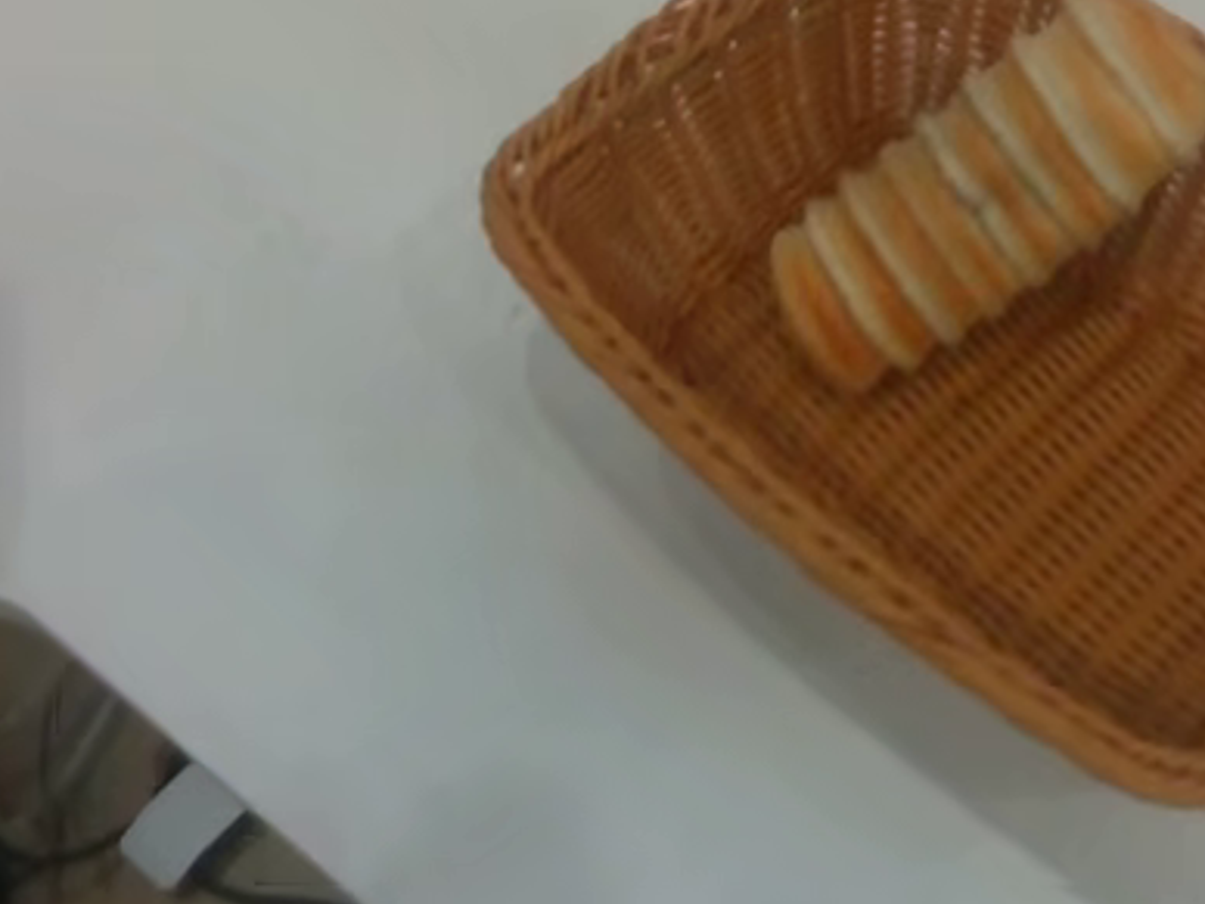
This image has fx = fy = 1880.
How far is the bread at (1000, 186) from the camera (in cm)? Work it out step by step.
Real size ≈ 14.1 cm
Edge pixels: (801, 346), (1189, 35)
Size in the image = sqrt((1189 - 801)^2 + (346 - 35)^2) = 497 px
Depth = focal length * real size / size in the image = 1880 * 14.1 / 497 = 53.3 cm
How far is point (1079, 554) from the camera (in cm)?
57.6
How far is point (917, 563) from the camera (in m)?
0.578
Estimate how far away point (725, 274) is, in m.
0.624
